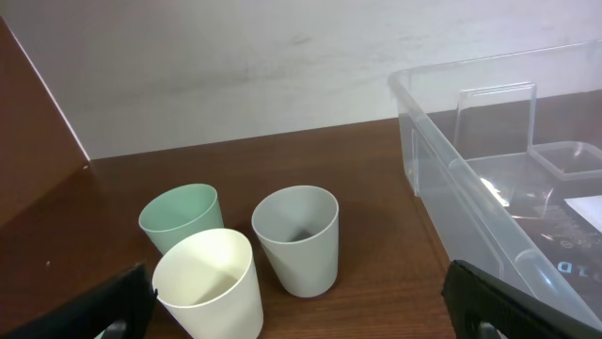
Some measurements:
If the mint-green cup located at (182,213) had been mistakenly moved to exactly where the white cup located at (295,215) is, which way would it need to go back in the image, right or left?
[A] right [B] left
[B]

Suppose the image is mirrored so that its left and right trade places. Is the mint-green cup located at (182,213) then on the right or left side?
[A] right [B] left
[A]

